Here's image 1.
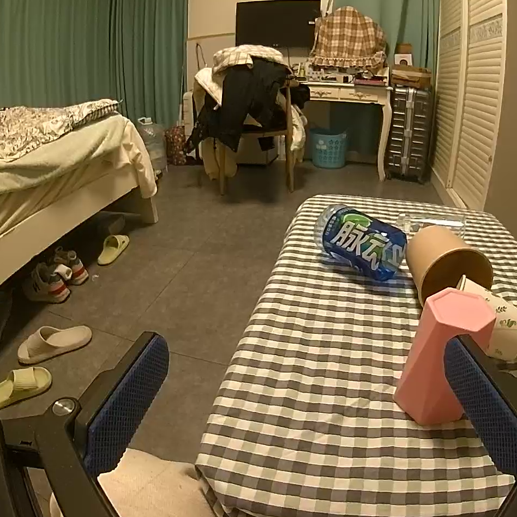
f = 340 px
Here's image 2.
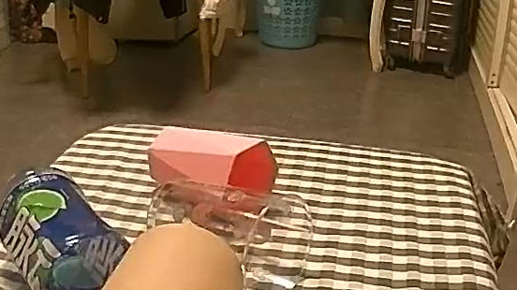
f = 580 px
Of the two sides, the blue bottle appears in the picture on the left.
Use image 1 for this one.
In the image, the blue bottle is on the right.
